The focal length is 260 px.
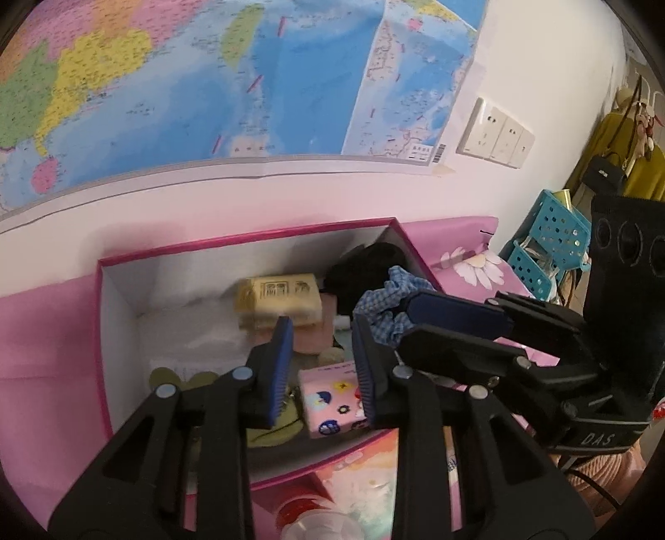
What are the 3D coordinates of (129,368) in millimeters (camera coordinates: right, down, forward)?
(-161, 90, 154)

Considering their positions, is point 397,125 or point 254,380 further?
point 397,125

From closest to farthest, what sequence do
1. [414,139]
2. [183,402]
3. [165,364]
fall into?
[183,402]
[165,364]
[414,139]

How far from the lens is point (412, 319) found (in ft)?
0.393

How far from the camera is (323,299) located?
251mm

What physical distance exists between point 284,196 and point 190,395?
0.207m

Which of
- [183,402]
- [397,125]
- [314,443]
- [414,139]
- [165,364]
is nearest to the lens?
[183,402]

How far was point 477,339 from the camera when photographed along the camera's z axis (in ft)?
0.258

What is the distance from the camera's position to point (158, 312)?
0.224 meters

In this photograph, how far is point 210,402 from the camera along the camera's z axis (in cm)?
6.2

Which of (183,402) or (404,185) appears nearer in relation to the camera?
(183,402)

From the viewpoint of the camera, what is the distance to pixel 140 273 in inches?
6.85

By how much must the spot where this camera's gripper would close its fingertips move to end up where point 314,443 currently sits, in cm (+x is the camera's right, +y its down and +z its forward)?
(-0.5, 9.4, 1.7)

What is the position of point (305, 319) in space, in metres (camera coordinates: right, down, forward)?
(-0.014, 0.049, 0.213)

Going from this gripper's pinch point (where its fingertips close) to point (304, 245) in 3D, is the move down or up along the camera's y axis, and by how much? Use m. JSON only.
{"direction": "up", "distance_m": 0.049}

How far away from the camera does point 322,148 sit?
0.217 metres

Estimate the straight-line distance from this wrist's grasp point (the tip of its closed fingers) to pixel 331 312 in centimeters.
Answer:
10.6

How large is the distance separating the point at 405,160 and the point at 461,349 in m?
0.246

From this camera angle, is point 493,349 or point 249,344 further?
point 249,344

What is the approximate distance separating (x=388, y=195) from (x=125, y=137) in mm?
287

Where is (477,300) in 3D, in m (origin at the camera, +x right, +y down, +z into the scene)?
(0.254, 0.064, 0.360)

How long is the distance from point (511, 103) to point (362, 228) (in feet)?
1.052

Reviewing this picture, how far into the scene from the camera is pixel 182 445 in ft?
0.177

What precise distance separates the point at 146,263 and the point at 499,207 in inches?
25.49

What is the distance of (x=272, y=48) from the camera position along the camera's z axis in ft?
0.428

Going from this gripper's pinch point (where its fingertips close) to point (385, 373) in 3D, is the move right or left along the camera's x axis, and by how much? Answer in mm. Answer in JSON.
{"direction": "right", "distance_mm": 22}

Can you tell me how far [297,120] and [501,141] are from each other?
0.333m
